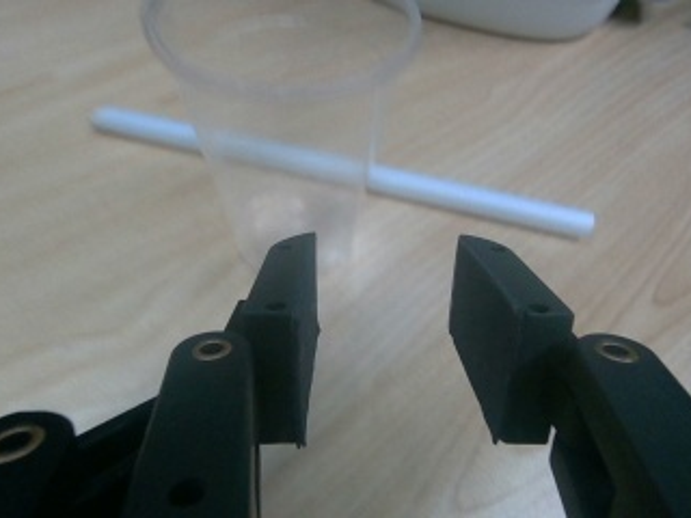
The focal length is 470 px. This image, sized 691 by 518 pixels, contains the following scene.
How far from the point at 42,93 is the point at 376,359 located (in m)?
0.218

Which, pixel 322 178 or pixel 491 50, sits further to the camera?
pixel 491 50

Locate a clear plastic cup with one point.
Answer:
[283,130]

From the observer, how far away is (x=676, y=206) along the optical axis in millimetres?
219

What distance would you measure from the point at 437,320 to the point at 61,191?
17.0 centimetres

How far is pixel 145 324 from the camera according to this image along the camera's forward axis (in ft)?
0.565

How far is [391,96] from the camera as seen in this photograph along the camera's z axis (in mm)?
253

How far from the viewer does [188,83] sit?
0.369ft

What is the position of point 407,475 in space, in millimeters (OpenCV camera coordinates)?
(20, 69, 148)

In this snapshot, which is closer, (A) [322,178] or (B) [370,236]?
(A) [322,178]

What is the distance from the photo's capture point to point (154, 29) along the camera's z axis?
118mm

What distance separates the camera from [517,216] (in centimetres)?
20.1

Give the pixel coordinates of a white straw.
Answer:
(350,175)

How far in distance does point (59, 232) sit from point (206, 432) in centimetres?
17.3

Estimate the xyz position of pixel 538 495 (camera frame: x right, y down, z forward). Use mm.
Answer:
(61, 75, 147)

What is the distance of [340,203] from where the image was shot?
0.154 m

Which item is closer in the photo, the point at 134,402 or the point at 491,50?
the point at 134,402

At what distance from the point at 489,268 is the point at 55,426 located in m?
0.075

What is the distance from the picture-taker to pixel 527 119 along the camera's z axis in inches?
9.82
